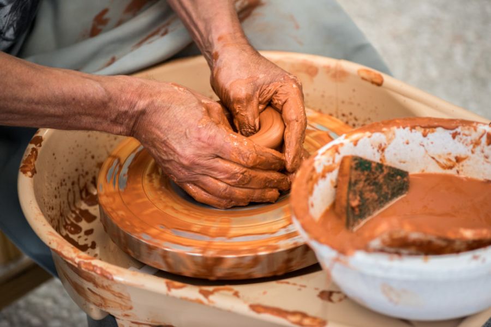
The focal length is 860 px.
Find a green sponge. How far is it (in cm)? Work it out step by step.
Position in the image: (366, 189)
Endpoints: (334, 209), (399, 169)
Span in pixels = sqrt((399 - 334)^2 + (209 - 169)^2) = 76 px
Real span ≈ 7.8 cm
Distance = focal length * real span / span in pixels = 860 * 7.8 / 76 = 88.3 cm
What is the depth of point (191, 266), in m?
0.99
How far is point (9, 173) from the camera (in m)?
1.25
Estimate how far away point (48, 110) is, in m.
1.02
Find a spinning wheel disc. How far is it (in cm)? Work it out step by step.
Position in the image: (196, 223)
Endpoints: (99, 199), (312, 253)
Span in pixels = sqrt((312 - 99)^2 + (253 - 199)^2) = 220 px
Real span ≈ 26.4 cm
Distance = focal length * real span / span in pixels = 860 * 26.4 / 220 = 103.2 cm
